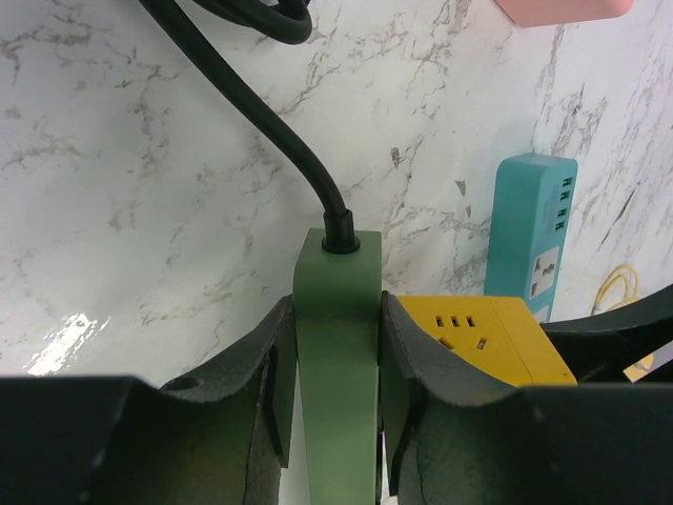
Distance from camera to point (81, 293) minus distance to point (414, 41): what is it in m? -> -0.057 m
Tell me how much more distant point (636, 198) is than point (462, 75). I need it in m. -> 0.236 m
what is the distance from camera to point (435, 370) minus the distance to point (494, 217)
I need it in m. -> -0.200 m
